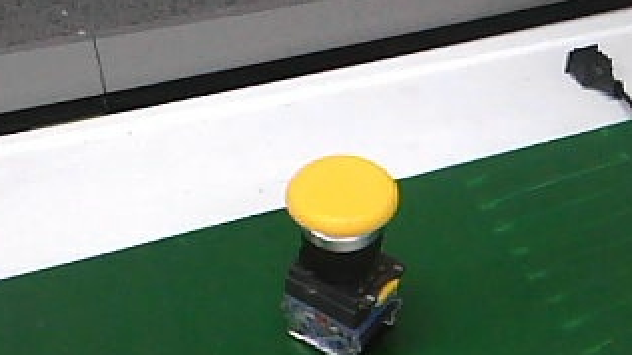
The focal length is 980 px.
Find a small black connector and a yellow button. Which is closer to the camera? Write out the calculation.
Small black connector: at (587, 60), depth ~ 59.9 cm
Yellow button: at (343, 198), depth ~ 31.0 cm
Compare the depths: 31.0 < 59.9
Answer: yellow button
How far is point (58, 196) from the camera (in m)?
0.534
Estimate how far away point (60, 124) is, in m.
0.574
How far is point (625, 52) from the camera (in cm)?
62.8
